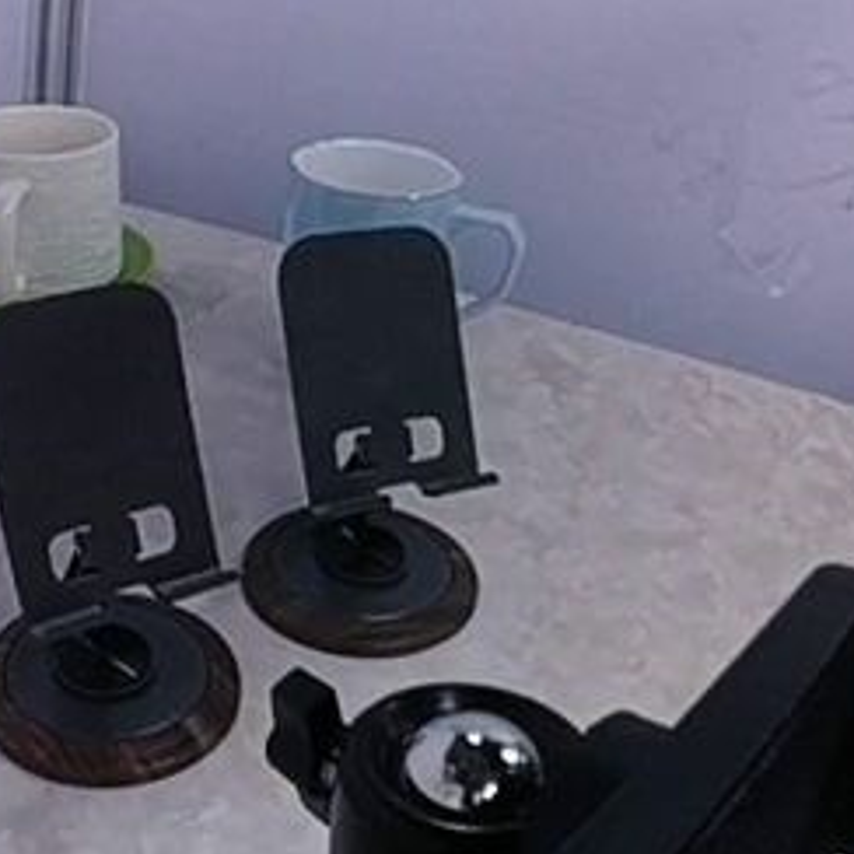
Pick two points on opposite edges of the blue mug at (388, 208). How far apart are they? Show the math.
True size ≈ 11.9 cm
Edge pixels: (296, 168), (520, 265)
Apparent size = sqrt((520 - 296)^2 + (265 - 168)^2) = 244 px
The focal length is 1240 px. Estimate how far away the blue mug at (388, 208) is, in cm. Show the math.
Depth = focal length * true size / apparent size = 1240 * 11.9 / 244 = 60.5 cm
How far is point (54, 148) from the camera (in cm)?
62.8
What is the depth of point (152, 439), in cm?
36.7
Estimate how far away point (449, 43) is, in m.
0.751
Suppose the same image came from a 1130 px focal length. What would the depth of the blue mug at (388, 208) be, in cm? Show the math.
Depth = focal length * true size / apparent size = 1130 * 11.9 / 244 = 55.1 cm
